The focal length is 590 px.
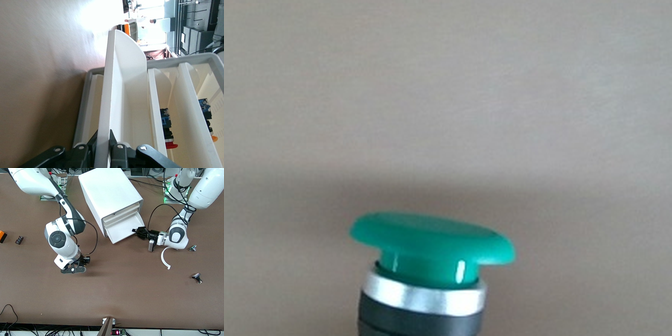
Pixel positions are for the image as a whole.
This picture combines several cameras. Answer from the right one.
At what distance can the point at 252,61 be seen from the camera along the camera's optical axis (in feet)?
0.99

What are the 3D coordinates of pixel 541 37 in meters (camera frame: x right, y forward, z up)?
(0.046, 0.291, 0.064)

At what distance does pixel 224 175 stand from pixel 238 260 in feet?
0.15

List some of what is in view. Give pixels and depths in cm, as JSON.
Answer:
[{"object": "green button", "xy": [418, 320], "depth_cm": 13.0}]

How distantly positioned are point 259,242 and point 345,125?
76 mm

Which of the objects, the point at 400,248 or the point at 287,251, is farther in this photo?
the point at 287,251

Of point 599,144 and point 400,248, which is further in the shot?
point 599,144

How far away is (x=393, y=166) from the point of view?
299 millimetres

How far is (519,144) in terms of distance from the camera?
11.58 inches

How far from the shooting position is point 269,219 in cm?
30.4

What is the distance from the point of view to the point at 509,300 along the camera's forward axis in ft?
0.98

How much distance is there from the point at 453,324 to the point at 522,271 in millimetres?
169

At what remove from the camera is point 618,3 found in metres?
0.29

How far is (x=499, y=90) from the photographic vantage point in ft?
0.96

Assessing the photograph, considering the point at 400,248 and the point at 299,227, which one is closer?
the point at 400,248

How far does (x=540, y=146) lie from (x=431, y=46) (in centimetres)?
7.3

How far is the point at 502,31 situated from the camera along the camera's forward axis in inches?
11.51

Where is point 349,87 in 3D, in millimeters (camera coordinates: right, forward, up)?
(-49, 299, 40)
